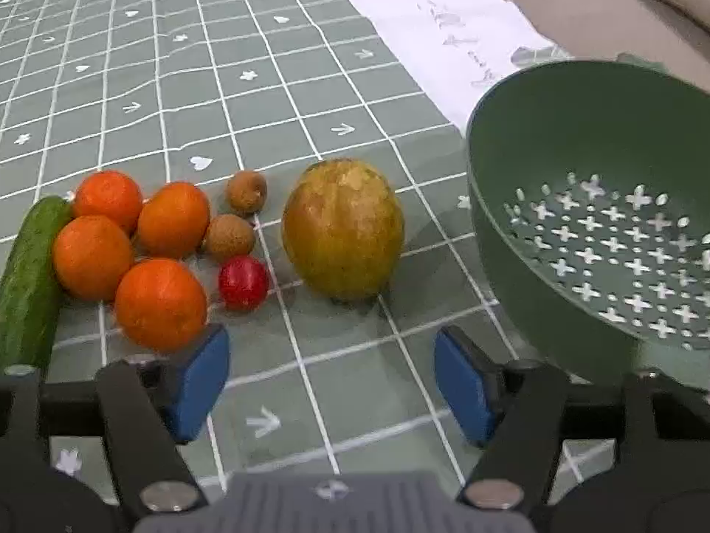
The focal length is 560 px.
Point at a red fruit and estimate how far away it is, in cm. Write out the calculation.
Location: (245, 282)
Edges: (244, 255), (244, 311)
Size in pixels = 311 - 255 = 56 px
Actual size: about 2.8 cm
Depth = focal length * actual size / size in pixels = 560 * 2.8 / 56 = 28.0 cm
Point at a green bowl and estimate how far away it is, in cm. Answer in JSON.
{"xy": [643, 229], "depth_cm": 29.3}
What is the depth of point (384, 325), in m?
0.28
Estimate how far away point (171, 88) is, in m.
0.44
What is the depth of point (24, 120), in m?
0.43
